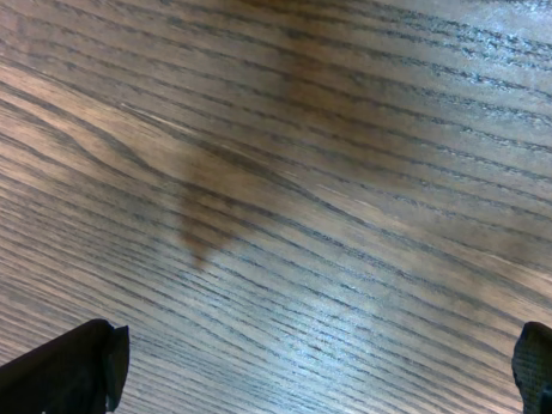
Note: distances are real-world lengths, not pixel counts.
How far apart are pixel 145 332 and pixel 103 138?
0.066 meters

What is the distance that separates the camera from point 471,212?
10.1cm

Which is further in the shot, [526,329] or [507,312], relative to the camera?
[507,312]

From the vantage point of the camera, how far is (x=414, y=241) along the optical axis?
0.351ft

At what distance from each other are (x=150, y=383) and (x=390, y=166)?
11.5cm

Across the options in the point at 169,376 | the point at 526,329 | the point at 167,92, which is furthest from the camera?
the point at 169,376

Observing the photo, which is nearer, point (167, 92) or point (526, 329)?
point (526, 329)

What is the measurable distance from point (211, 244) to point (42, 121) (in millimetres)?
59

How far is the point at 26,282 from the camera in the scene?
138 millimetres

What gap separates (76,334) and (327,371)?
7.8 cm

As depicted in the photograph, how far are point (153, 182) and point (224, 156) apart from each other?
0.023 metres

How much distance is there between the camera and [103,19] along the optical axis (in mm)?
103

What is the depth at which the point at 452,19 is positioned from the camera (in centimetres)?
8.7

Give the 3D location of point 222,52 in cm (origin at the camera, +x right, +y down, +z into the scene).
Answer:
(-1.3, -3.9, 10.0)

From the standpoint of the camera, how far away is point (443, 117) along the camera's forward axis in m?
0.095

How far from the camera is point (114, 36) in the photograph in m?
0.104

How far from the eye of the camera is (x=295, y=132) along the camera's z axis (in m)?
0.103

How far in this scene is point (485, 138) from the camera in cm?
9.4

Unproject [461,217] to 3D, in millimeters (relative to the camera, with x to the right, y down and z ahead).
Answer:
(51, 3, 102)

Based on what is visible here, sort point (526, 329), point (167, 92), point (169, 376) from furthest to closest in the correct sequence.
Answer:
point (169, 376)
point (167, 92)
point (526, 329)

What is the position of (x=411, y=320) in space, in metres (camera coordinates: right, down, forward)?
(0.041, 0.035, 0.116)

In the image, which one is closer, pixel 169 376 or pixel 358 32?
pixel 358 32
